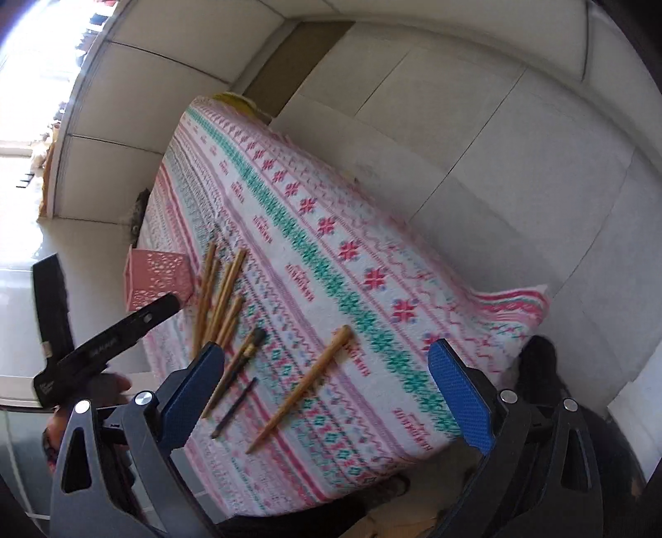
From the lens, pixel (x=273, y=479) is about 8.9 inches away.
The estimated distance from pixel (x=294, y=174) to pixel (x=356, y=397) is 7.9 inches.
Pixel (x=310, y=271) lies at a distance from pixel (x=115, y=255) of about 43.1 inches.
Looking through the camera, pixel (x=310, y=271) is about 7.8 inches away.
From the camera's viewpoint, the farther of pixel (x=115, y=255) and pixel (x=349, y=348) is pixel (x=115, y=255).
